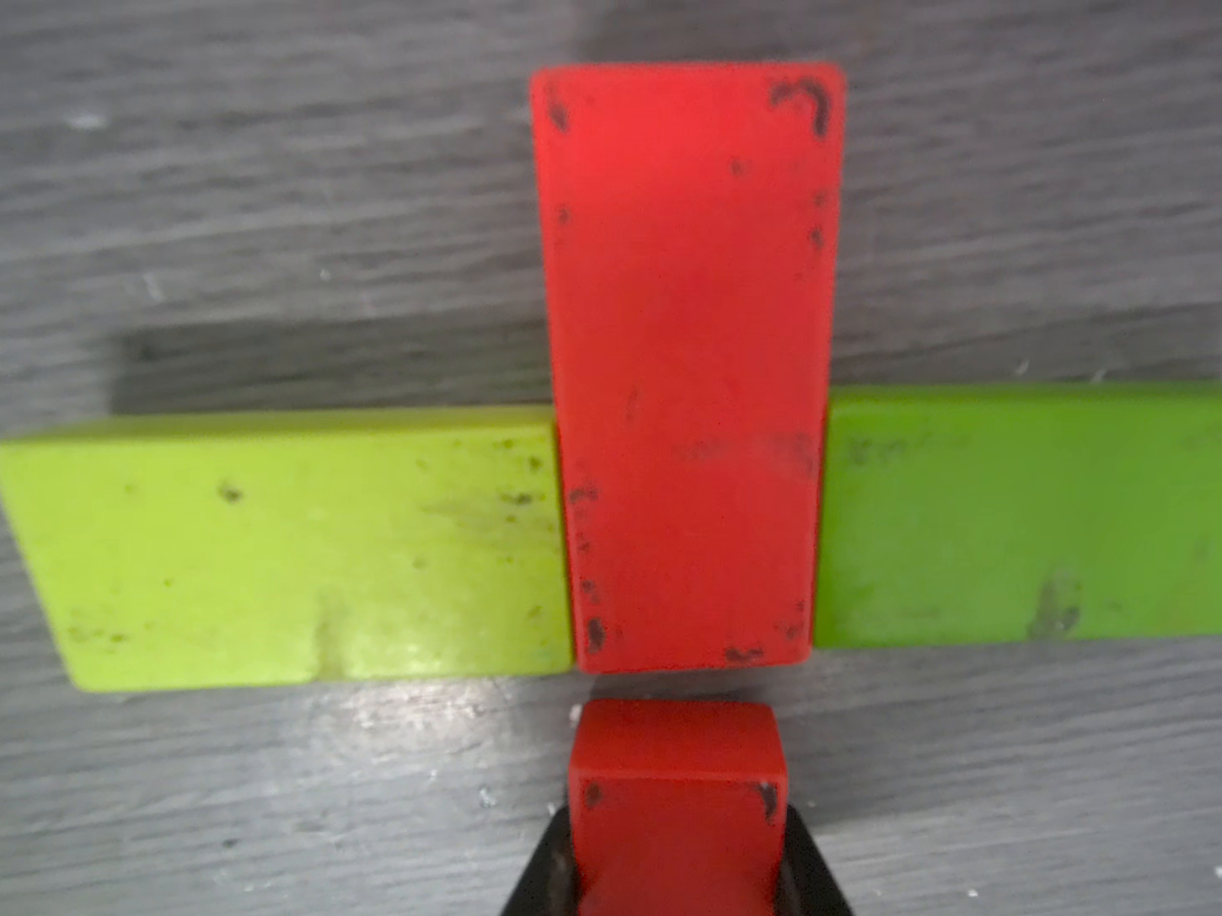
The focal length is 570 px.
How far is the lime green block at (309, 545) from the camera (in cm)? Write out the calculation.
Physical size ≈ 6.1 cm
Opposite edges: (25, 559), (560, 534)
Apparent size = √((560 - 25)² + (559 - 534)²) = 536 px
Depth = focal length × physical size / apparent size = 570 × 6.1 / 536 = 6.5 cm
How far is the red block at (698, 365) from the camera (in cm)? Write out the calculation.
Physical size ≈ 2.9 cm
Opposite edges: (553, 370), (827, 361)
Apparent size = √((827 - 553)² + (370 - 361)²) = 274 px
Depth = focal length × physical size / apparent size = 570 × 2.9 / 274 = 6.0 cm
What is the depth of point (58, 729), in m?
0.09
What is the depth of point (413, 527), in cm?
6.5
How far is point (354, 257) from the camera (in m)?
0.07
